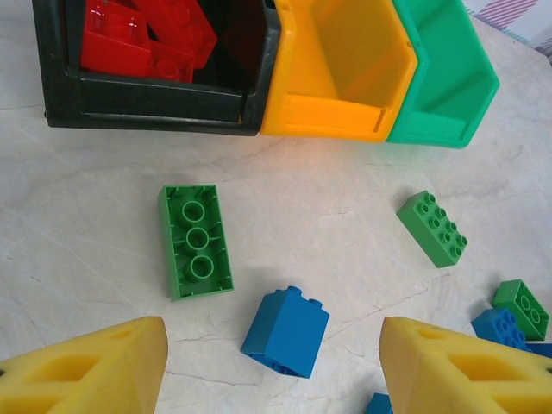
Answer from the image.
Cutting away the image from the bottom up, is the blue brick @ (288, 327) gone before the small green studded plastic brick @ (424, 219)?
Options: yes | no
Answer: yes
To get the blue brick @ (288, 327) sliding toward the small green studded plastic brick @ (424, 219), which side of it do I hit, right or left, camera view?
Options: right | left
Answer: left
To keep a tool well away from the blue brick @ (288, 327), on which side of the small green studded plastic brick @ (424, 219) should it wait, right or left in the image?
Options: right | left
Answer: right
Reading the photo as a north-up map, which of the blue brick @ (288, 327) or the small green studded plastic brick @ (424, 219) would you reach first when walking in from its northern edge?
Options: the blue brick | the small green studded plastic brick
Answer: the small green studded plastic brick
